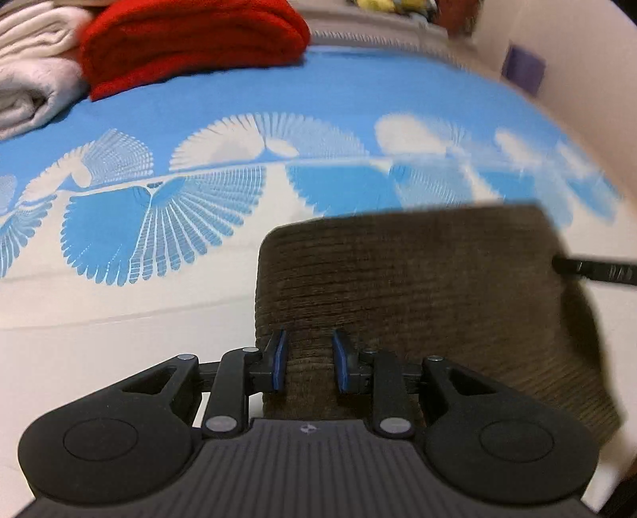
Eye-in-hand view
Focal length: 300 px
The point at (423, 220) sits 21.4 cm from the camera.
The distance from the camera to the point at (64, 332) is 20.4 cm.
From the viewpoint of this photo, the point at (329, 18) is 90.9 cm away.
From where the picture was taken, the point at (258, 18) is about 48.8 cm away.
